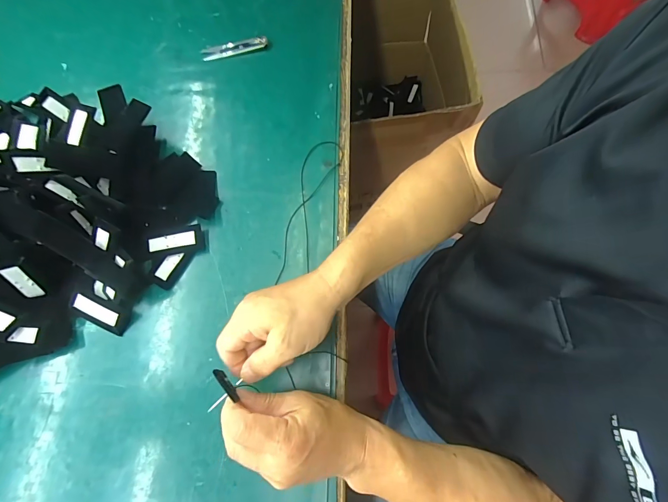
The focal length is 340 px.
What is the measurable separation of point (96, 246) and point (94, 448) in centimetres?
21.6

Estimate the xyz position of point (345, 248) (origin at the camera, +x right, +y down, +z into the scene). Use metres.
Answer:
(0.011, -0.002, 0.332)

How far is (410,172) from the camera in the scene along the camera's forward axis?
36.7cm

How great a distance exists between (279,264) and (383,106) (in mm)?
946

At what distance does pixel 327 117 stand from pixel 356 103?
76.4cm

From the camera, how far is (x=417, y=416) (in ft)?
1.714

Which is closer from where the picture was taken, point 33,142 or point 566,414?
point 566,414

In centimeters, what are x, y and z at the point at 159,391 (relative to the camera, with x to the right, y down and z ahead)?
(-19.4, 15.6, 38.2)

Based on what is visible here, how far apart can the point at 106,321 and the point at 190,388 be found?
0.414ft

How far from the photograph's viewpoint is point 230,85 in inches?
19.69

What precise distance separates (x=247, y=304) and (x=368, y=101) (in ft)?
3.434

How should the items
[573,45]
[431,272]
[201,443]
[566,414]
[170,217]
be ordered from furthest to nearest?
[573,45], [431,272], [170,217], [201,443], [566,414]

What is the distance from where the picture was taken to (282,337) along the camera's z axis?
29.4 cm

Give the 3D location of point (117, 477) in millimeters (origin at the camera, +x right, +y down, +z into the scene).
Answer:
(-226, 236, 358)

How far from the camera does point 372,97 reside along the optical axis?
117.5cm

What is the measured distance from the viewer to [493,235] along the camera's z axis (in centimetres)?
30.8

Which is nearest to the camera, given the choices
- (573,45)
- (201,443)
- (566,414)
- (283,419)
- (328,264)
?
(566,414)

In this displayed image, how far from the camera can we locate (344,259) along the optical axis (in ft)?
1.069

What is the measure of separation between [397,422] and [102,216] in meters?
0.507

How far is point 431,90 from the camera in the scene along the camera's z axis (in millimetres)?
1168

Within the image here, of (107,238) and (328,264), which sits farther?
(107,238)

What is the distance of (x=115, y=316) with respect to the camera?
39.6 cm

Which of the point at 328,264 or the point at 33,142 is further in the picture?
the point at 33,142
